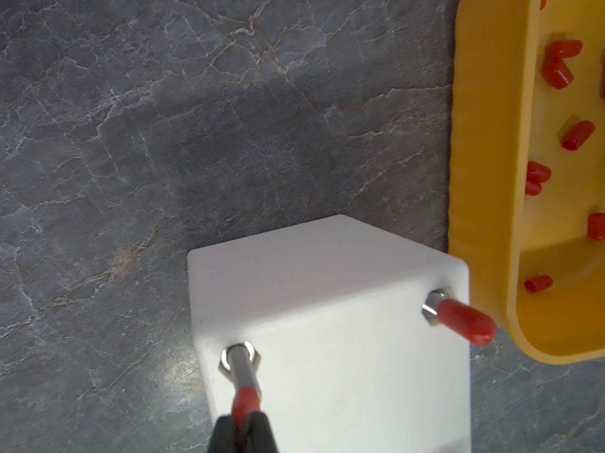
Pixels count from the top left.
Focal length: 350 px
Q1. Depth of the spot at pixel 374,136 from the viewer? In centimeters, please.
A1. Roughly 24.4 centimeters from the viewpoint.

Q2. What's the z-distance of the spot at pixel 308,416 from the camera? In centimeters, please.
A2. It's about 13.3 centimeters away.

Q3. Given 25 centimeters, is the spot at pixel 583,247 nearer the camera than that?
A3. No

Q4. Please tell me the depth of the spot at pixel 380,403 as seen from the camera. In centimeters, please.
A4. Maybe 14.4 centimeters.

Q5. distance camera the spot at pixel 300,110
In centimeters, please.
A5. About 22.3 centimeters.

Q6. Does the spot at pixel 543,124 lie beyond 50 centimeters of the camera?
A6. No

